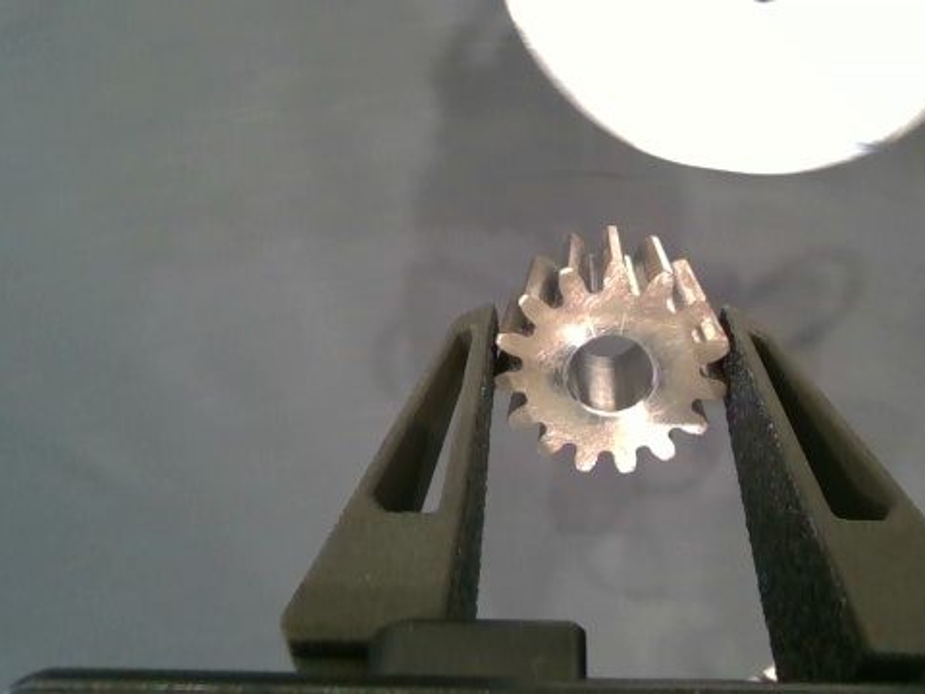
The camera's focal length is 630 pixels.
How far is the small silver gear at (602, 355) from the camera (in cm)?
11.6
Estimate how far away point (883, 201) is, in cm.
20.4
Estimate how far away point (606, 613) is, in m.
0.265
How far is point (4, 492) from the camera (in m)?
0.223
